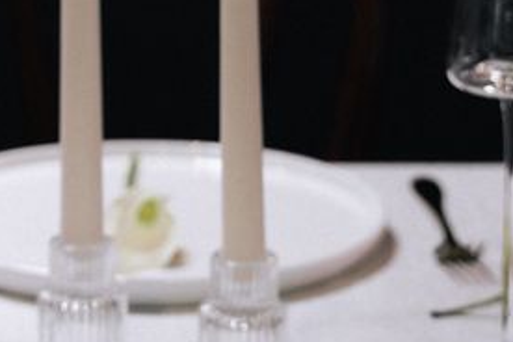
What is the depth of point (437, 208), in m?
1.504
